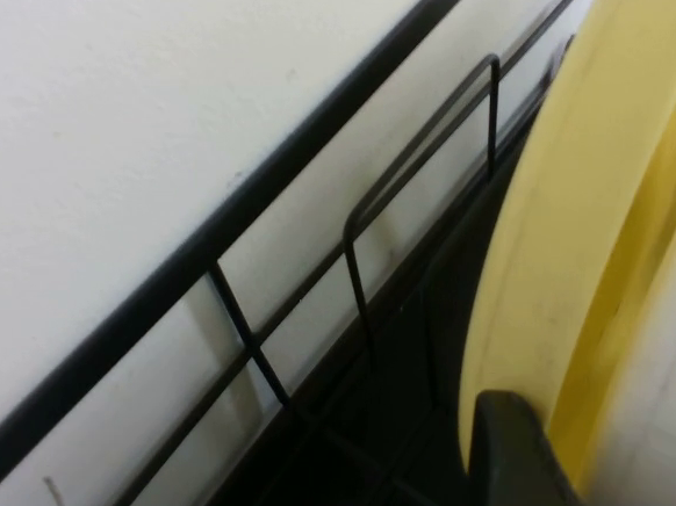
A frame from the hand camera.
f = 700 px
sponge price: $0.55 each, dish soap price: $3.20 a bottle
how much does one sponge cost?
one sponge costs $0.55.
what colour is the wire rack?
the wire rack is black.
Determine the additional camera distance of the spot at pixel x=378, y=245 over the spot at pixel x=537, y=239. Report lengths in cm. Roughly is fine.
Roughly 14 cm farther from the camera.
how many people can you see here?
there are no people in view.
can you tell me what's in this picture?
it's a close-up of a black wire rack against a whitish surface, with a curved yellow item and something blurry and pale on the right.
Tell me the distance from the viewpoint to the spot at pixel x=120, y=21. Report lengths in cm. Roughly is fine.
13 cm.
